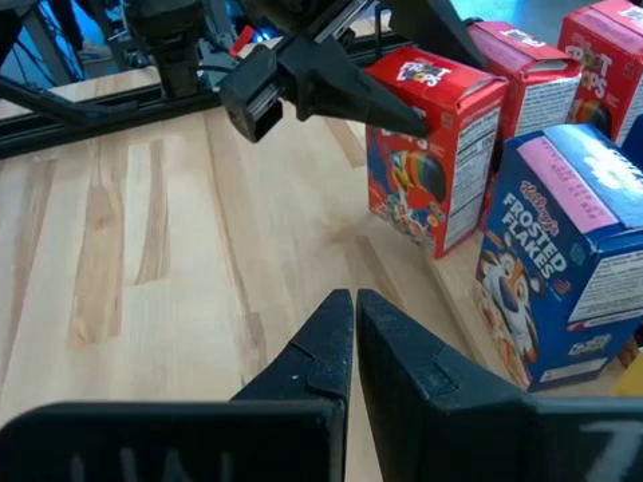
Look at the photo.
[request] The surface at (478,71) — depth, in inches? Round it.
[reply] around 9 in
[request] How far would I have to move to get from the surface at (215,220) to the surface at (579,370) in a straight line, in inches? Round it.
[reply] around 13 in
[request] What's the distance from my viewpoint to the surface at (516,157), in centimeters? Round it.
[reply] around 20 cm
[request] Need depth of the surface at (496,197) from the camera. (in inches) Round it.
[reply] around 9 in
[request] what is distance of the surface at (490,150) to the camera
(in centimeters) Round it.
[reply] around 27 cm
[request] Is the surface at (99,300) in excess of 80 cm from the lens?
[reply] nope
